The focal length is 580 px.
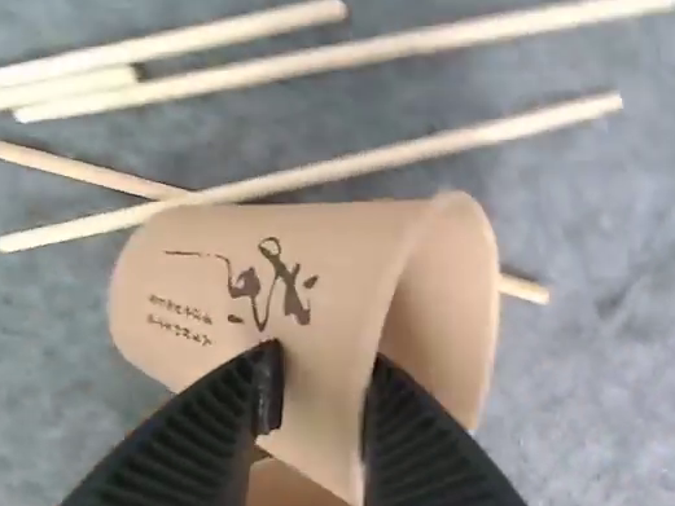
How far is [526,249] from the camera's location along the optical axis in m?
0.192

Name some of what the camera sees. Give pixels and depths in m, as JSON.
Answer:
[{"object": "paper cup", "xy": [306, 277], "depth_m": 0.129}]

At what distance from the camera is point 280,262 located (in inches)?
5.36

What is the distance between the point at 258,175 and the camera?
18.6 centimetres

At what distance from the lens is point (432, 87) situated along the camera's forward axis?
177 millimetres

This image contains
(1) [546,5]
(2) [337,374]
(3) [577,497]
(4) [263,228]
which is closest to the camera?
(2) [337,374]

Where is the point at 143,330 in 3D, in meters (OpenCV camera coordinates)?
(-0.055, 0.022, 0.167)

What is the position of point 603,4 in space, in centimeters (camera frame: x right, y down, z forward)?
(7.5, -7.0, 16.5)

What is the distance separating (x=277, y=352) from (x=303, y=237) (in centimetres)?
2.8

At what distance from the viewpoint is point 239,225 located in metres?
0.153

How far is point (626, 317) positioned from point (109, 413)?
0.611ft

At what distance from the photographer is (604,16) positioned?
0.550 ft

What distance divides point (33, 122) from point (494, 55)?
14.1 centimetres

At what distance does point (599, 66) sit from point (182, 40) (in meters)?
0.123

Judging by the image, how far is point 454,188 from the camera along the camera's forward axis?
18.6 centimetres

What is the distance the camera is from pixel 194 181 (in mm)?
186

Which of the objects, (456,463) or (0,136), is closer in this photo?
(456,463)

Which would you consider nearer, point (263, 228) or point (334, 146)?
point (263, 228)
